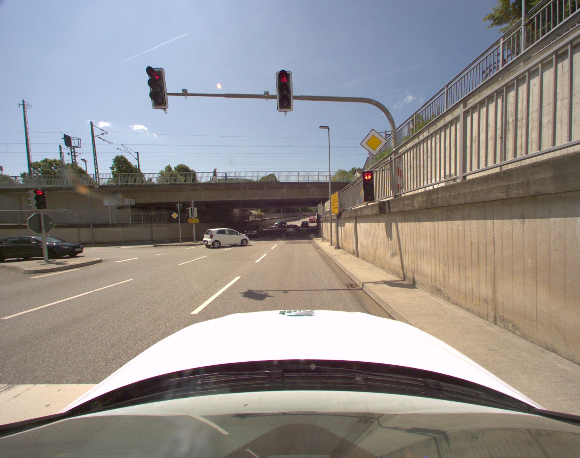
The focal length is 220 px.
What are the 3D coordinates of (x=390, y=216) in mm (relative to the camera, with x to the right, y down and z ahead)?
(2677, -312, 6003)

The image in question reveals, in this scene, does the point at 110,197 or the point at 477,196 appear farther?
the point at 110,197

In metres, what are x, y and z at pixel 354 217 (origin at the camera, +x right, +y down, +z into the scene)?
(2.66, -0.43, 9.57)

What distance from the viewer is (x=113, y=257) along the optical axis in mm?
12377

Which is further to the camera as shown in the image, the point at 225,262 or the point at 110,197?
the point at 110,197

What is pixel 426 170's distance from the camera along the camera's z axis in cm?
450

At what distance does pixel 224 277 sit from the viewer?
22.3 feet

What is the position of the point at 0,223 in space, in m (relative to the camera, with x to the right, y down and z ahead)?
(-29.98, -0.43, 22.12)

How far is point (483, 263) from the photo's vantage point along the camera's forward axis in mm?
3062

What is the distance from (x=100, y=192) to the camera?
24.1 meters

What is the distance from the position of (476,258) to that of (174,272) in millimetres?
8427

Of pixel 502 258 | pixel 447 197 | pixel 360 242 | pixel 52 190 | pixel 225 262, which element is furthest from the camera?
pixel 52 190

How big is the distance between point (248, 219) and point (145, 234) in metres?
22.8

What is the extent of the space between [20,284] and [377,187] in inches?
443

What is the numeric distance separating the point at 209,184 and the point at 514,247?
2492cm

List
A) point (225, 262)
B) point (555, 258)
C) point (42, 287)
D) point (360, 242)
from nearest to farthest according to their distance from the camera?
point (555, 258)
point (42, 287)
point (360, 242)
point (225, 262)

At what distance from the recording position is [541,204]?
2.28 meters

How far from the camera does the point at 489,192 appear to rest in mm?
2766

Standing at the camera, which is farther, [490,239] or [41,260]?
[41,260]

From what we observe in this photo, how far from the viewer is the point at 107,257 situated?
41.8 ft

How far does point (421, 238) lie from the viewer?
4601 mm

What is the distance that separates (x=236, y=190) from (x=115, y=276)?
2071 cm

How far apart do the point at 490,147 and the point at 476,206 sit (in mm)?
806
